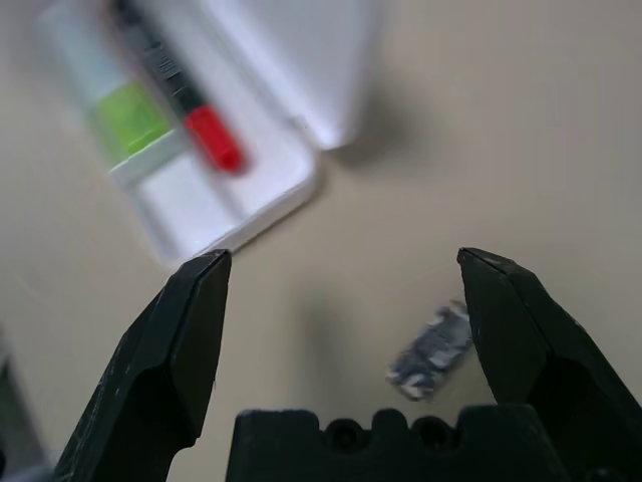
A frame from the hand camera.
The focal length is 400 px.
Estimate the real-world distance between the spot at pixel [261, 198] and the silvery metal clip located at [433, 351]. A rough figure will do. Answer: 10 cm
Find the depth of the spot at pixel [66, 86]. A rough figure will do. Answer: 21 cm
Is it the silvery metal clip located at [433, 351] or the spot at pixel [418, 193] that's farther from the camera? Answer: the spot at pixel [418, 193]
